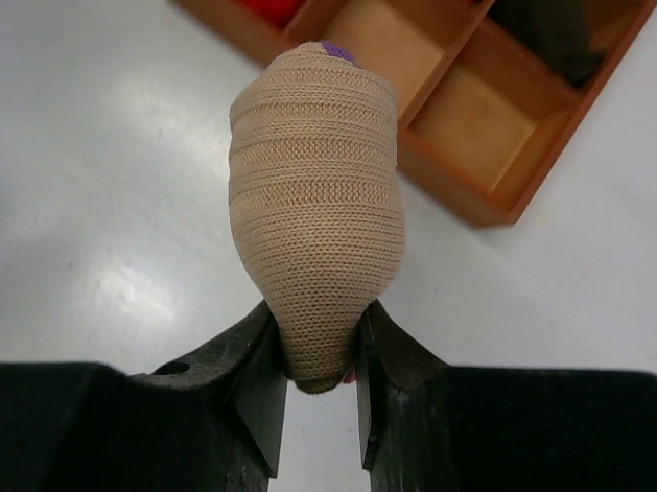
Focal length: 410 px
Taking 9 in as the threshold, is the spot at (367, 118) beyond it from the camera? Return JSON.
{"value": false}

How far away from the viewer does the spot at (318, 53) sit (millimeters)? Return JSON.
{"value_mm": 99}

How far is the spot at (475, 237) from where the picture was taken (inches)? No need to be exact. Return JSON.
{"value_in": 11}

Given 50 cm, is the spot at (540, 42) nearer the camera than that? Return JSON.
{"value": true}

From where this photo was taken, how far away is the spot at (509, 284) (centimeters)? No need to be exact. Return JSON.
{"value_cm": 28}

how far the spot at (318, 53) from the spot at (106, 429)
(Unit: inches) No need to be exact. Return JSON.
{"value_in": 4}

